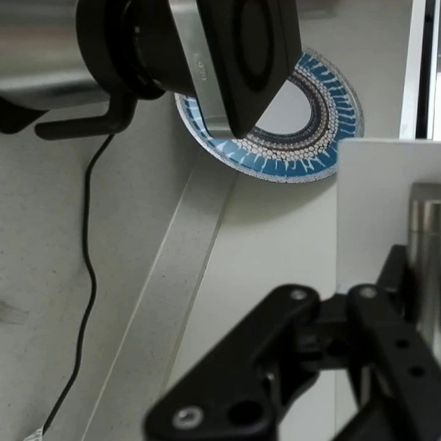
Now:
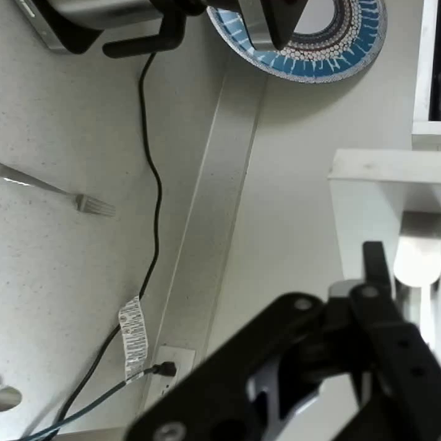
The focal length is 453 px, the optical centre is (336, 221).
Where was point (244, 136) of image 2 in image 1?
[205, 236]
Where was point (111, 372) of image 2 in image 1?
out of view
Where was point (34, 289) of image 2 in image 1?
out of view
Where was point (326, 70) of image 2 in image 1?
[299, 170]
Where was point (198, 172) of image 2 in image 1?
[147, 273]
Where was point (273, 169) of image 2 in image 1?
[234, 273]
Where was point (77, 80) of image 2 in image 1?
[5, 163]
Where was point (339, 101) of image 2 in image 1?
[311, 203]
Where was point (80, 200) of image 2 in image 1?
out of view
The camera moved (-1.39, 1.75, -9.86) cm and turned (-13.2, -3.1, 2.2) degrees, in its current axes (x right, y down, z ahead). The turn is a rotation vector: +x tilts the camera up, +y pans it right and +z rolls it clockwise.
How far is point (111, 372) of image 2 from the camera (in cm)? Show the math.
Same point in image 1: out of view, so can't triangulate
Depth: about 77.3 cm
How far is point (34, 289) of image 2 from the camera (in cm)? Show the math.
Same point in image 1: out of view, so can't triangulate
Depth: about 61.9 cm
